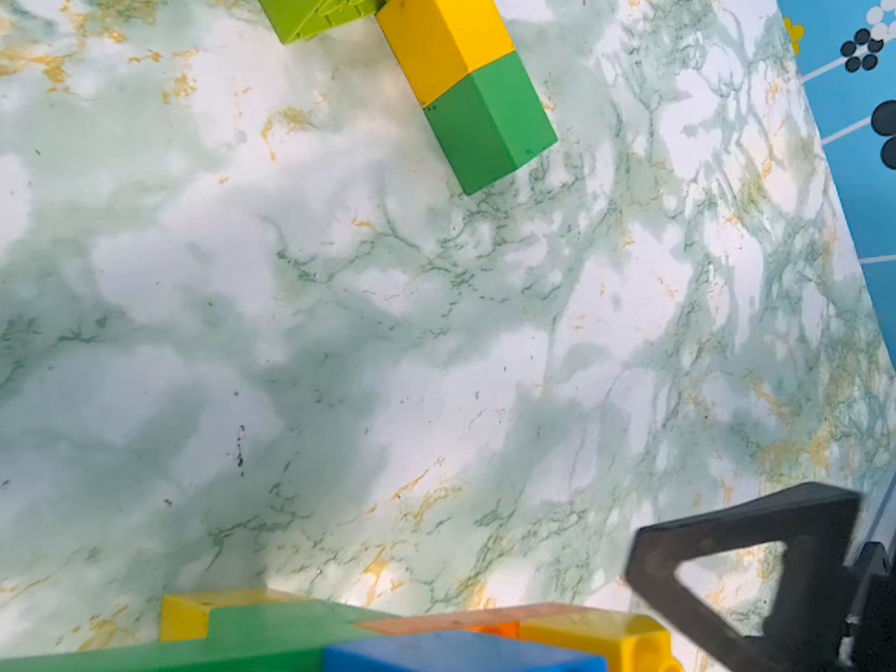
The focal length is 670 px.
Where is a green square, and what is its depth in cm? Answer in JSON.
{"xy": [494, 130], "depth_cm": 26.1}
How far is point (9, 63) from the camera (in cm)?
18.4
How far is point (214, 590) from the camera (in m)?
0.200
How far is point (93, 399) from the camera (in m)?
0.186
